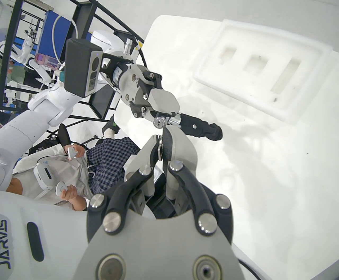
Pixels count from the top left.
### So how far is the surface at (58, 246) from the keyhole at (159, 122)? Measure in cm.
27.9cm.

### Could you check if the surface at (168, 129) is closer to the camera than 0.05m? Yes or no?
No.

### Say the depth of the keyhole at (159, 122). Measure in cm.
19.0cm.

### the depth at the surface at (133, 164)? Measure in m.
0.095m.

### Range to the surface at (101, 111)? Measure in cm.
115.4cm.

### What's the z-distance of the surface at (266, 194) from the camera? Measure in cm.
33.8cm.

